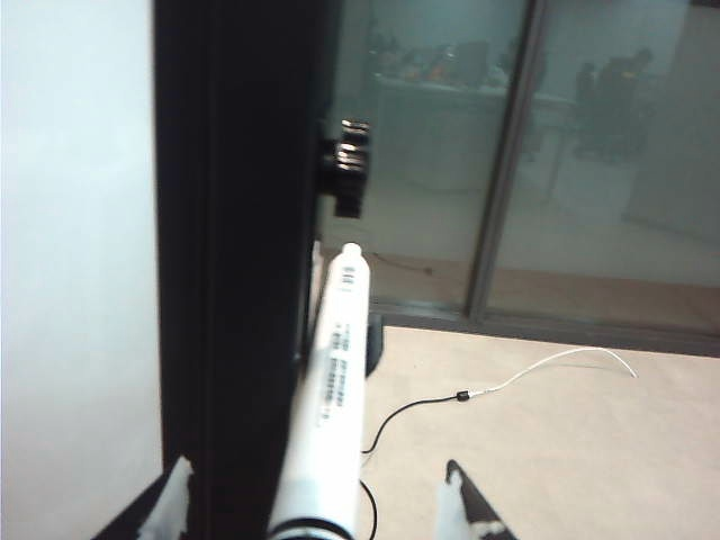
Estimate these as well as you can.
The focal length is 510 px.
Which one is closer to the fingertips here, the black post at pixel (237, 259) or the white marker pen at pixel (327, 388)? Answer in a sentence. Of the two candidates, the black post at pixel (237, 259) and the white marker pen at pixel (327, 388), the one nearest the TCP is the white marker pen.
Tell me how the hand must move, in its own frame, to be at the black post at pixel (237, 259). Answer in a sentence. The fingertips will meet the black post at pixel (237, 259) after a gripper-frame move of 1.9 cm left, 2.6 cm up and 3.1 cm forward.
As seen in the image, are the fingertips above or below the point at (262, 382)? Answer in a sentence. The fingertips appear below the point at (262, 382) in the image.
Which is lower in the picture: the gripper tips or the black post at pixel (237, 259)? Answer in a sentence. The gripper tips are lower in the picture.
